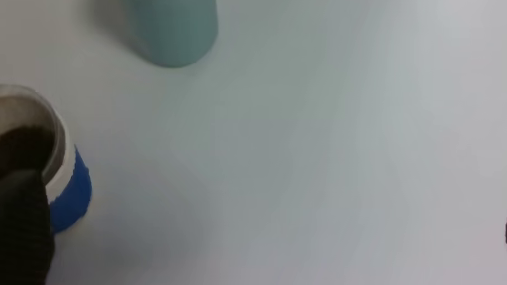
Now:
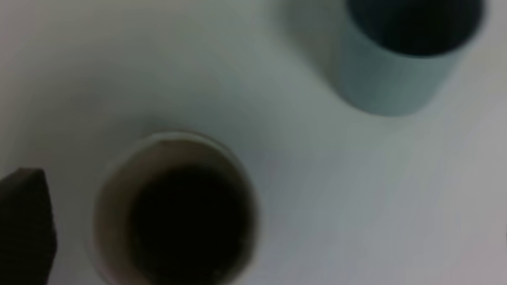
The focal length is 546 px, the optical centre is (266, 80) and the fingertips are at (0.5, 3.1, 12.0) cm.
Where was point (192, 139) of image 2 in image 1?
[6, 93]
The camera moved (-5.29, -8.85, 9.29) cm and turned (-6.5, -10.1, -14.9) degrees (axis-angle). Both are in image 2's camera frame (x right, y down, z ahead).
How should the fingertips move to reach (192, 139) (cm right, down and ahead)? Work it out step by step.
In image 1: (6, 93)
Lens distortion: small
Corrected for the turn = (6, 93) rotated by (6.5, 10.1, 14.9) degrees = (126, -19)
Disparity in y = -19 − 139 = -158 px
Pixels from centre = -19 − 80 = -99 px
Depth = (focal length × move down − pixels from centre × move ahead) / disparity = (546 × (-8.85) − (-99) × 9.29) / (-158) = (-4832.1 − (-919.71)) / (-158) = -3912.39 / (-158) = 24.8 cm
Right of the camera = (x − centre x) × depth / focal length = (192 − 266) × 24.8 / 546 = -3.4 cm
Down from the camera = (y − centre y) × depth / focal length = (139 − 80) × 24.8 / 546 = 2.7 cm
Offset = (right, down, depth) − fingertips = (-3.4, 2.7, 24.8) − (0.5, 3.1, 12.0) = (-3.9, -0.4, 12.8) cm
Between the fingers? no
